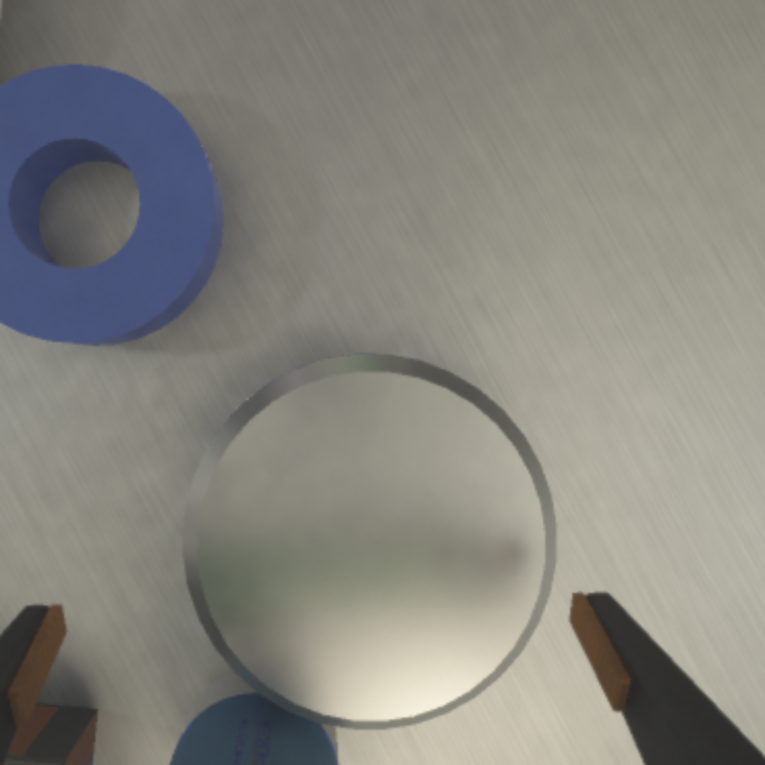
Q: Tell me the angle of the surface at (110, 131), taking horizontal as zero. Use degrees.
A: 1
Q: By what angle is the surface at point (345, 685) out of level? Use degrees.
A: 0
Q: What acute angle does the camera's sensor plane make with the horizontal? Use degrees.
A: 6
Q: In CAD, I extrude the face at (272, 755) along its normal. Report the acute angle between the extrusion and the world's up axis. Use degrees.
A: 90
